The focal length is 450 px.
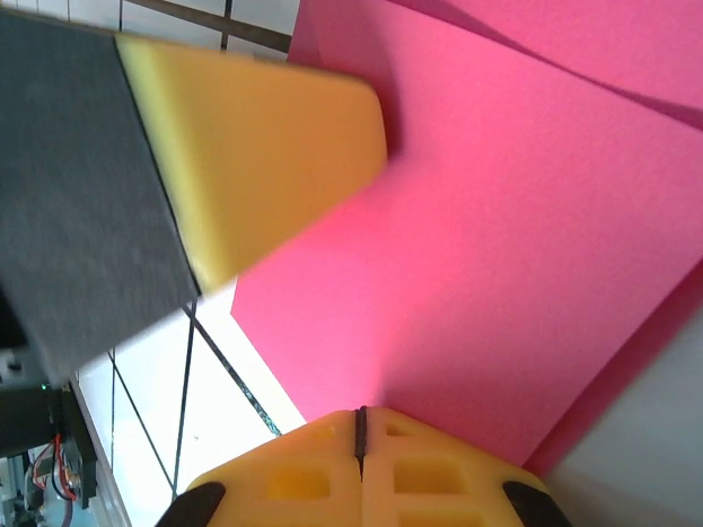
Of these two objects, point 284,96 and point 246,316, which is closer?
point 284,96

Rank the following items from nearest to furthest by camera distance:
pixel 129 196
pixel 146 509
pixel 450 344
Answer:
pixel 129 196, pixel 450 344, pixel 146 509

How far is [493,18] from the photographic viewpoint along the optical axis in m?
0.07

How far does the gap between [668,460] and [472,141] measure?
5.2 centimetres

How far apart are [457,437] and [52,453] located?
45.5 centimetres

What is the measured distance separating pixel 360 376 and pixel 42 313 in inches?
2.39

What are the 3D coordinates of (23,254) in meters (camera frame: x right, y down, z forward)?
(-0.045, -0.001, 0.060)

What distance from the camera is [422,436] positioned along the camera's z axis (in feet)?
0.25

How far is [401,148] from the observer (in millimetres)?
82

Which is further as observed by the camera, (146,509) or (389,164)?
(146,509)

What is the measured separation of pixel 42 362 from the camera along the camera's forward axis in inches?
2.67

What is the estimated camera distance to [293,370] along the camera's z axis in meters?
0.12

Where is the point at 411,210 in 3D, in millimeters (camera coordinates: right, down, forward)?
(11, -10, 82)

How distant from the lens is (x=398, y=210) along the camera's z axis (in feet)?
0.28

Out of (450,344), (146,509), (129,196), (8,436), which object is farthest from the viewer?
(8,436)

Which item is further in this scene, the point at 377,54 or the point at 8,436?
the point at 8,436

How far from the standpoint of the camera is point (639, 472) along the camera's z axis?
0.06 meters

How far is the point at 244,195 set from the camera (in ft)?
0.20

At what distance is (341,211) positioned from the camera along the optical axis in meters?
0.10

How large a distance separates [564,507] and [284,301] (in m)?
0.08

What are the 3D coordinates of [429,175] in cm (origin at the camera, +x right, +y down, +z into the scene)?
(1.4, -1.5, 7.8)

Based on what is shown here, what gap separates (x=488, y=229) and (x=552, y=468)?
39 mm
